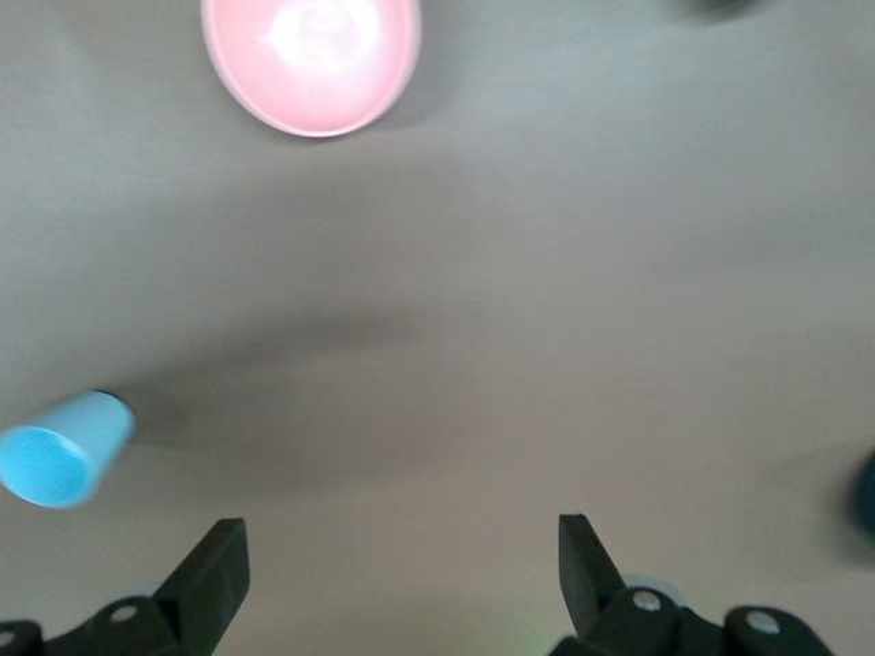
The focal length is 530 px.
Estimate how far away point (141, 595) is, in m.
0.595
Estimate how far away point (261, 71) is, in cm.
37.1
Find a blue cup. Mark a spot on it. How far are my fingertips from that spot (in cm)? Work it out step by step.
Where the fingertips would meet: pixel (406, 522), depth ≈ 16.4 cm
Blue cup: pixel (56, 458), depth ≈ 45.5 cm
Ahead = object depth − fingertip depth = 45.5 − 16.4 = 29.1 cm
Right of the fingertips ≈ -32.3 cm
Down from the fingertips ≈ 5.2 cm
Straight-line distance = √(ahead² + right² + down²) = √(29.1² + (-32.3)² + 5.2²) = 43.8 cm
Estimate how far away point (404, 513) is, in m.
0.550
